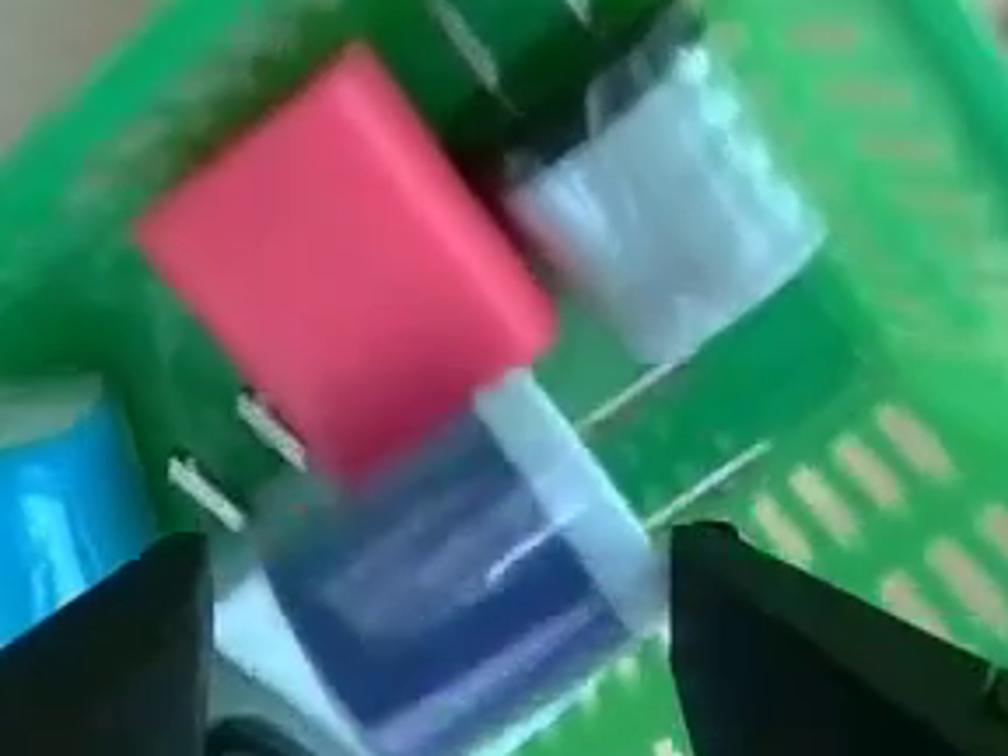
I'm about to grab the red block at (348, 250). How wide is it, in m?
It's about 0.030 meters across.

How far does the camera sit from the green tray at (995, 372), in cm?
12.9 centimeters from the camera.

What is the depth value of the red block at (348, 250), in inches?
I'd say 4.6 inches.

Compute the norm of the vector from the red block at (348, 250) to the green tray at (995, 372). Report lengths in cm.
My estimate is 7.6 centimeters.

